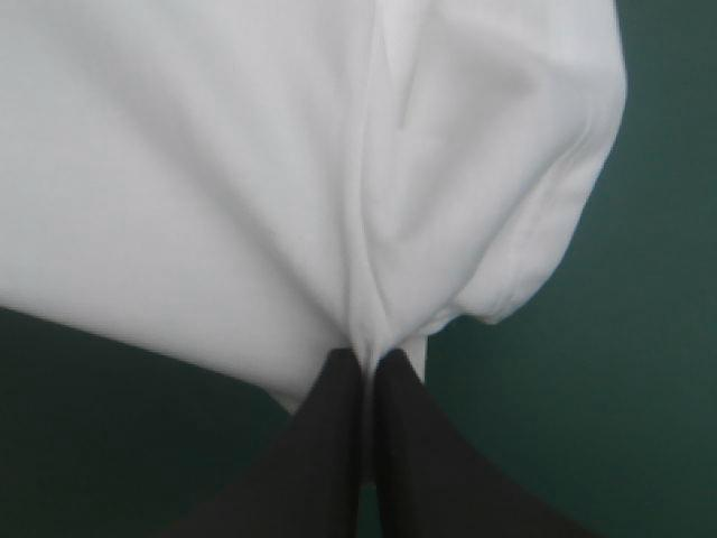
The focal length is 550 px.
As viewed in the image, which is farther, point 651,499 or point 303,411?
point 651,499

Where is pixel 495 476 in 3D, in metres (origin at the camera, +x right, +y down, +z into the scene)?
(0.018, 0.031, 0.073)

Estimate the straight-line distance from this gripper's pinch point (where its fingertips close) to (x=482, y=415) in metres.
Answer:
0.127

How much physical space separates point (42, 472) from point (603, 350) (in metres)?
0.257

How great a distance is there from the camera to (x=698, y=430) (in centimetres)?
22.1

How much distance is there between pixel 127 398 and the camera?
0.252 meters

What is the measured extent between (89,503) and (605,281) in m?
0.250

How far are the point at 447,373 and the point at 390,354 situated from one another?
126mm

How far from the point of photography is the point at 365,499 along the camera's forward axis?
0.239 m

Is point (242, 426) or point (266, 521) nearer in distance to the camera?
point (266, 521)

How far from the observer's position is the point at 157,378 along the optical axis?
249 millimetres

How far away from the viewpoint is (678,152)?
0.209 meters

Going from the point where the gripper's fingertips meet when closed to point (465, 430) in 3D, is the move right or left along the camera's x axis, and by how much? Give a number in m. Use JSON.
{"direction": "right", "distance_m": 0.044}

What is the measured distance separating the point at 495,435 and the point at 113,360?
17.0cm

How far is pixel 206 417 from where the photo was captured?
247mm

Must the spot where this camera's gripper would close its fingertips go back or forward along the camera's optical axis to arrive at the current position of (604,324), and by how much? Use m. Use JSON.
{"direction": "forward", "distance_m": 0.098}

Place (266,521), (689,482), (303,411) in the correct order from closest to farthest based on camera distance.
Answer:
(266,521) < (303,411) < (689,482)

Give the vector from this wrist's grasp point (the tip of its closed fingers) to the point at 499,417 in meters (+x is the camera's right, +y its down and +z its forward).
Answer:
(0.057, 0.040, 0.108)

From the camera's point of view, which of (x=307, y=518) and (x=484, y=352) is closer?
(x=307, y=518)

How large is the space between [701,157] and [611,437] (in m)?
0.115

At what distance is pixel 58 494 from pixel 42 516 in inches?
0.60

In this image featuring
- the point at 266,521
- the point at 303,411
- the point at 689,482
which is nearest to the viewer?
the point at 266,521

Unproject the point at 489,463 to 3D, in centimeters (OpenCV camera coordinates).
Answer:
(1.8, 3.0, 7.5)

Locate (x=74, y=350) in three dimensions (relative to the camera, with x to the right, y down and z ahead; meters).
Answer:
(-0.128, 0.048, 0.252)

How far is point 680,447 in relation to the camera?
8.76 inches

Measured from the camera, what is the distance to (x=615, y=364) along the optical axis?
22.2 cm

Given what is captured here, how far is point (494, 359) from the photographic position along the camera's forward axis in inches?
8.96
